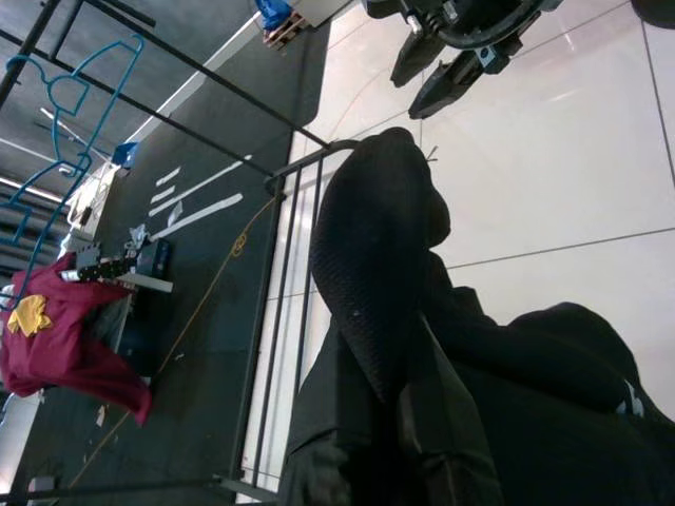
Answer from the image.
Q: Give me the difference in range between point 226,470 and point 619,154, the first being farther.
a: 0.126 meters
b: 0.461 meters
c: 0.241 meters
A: b
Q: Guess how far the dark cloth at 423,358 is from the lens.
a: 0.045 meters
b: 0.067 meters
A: b
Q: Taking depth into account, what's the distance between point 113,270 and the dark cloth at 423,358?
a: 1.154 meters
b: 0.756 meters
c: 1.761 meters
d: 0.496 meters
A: c
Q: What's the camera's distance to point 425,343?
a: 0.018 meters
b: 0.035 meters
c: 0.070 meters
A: c
